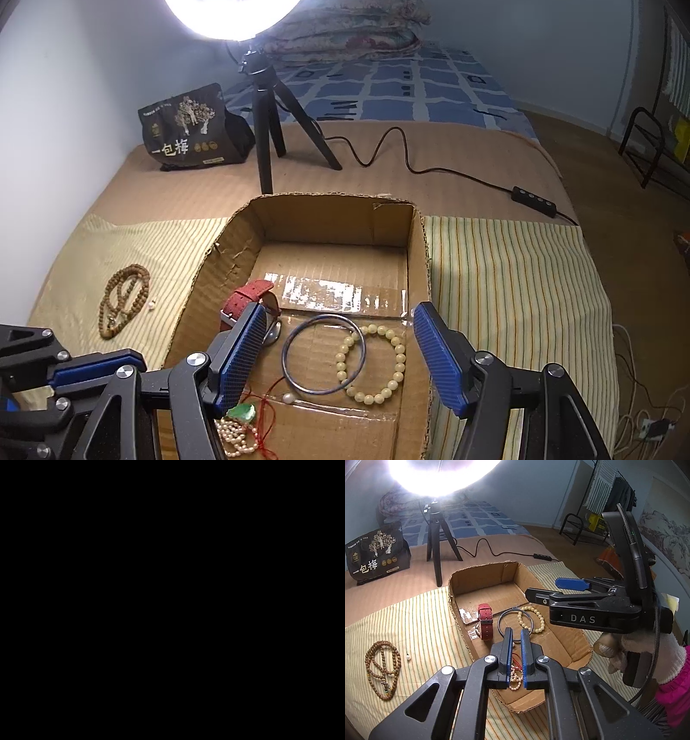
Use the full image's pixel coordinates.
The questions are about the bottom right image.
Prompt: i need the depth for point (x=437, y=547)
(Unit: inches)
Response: 10.4 in

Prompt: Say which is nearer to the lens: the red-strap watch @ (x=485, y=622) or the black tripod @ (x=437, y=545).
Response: the red-strap watch

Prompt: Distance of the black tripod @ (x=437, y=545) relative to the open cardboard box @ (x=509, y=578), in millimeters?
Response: 194 mm

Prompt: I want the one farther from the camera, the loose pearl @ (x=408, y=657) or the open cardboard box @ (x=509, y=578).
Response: the open cardboard box

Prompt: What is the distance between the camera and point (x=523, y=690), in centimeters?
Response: 18.6 cm

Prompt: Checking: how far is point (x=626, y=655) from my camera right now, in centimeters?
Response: 11.8 cm

